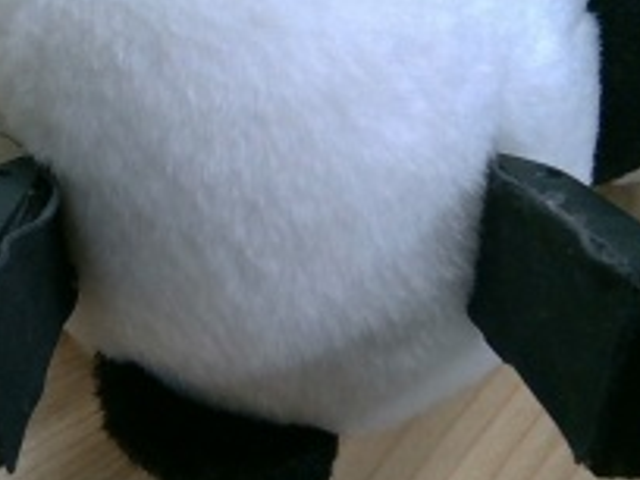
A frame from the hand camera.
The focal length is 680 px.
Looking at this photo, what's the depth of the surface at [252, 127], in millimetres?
It's 91 millimetres away.
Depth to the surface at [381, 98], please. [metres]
The depth is 0.095 metres.
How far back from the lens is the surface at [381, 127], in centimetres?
The surface at [381, 127] sits about 9.6 centimetres away.
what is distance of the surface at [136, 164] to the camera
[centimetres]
That's 9.2 centimetres.
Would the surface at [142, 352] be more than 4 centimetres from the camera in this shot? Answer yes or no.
yes
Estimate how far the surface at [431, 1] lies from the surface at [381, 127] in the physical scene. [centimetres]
Approximately 2.0 centimetres.
